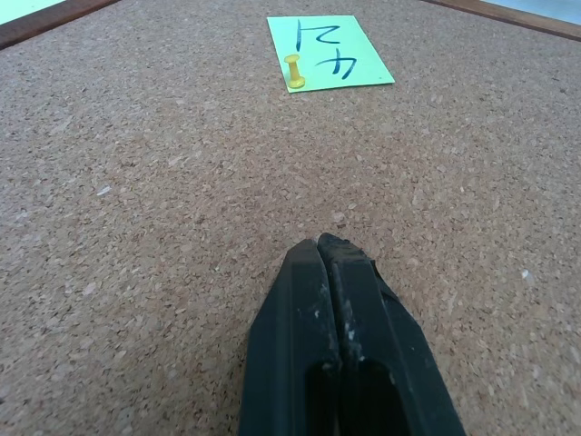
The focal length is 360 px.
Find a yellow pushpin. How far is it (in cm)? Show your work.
Position in the image: (295, 72)
Edges: (292, 55), (297, 88)
Apparent size = √((297 − 292)² + (88 − 55)²) = 33 px
Physical size ≈ 1.4 cm
Distance from the camera = focal length × physical size / apparent size = 360 × 1.4 / 33 = 15.3 cm
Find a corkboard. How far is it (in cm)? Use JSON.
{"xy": [164, 209], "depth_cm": 11.3}
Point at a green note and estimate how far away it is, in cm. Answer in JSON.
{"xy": [340, 54], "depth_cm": 17.9}
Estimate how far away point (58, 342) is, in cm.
8.7
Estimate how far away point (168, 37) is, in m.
0.181
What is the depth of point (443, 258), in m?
0.107
